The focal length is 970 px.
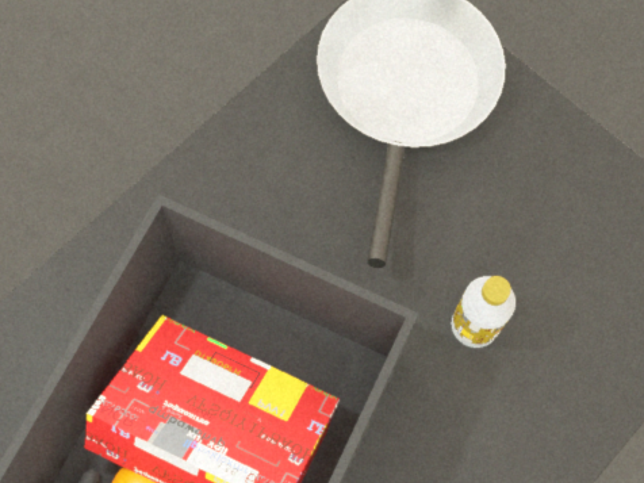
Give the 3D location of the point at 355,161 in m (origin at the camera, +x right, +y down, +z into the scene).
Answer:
(0.042, -0.101, 1.237)

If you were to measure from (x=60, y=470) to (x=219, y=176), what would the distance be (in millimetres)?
400

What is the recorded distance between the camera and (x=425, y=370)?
44.88 inches

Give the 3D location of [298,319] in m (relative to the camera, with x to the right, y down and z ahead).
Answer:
(-0.028, 0.094, 1.155)

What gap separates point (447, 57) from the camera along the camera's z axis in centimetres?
129.2

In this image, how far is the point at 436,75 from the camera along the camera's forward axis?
50.45 inches

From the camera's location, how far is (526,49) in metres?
2.115

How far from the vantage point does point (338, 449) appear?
110.0 centimetres

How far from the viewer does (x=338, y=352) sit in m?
1.142

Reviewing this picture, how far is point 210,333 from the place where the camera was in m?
1.146

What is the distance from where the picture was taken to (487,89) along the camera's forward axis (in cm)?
125.4

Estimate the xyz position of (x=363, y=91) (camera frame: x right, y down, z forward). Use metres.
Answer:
(0.054, -0.195, 1.269)

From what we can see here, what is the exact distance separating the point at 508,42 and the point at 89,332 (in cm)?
140.9

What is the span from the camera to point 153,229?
3.382ft

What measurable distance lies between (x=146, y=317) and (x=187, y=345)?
102mm

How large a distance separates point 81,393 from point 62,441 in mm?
60
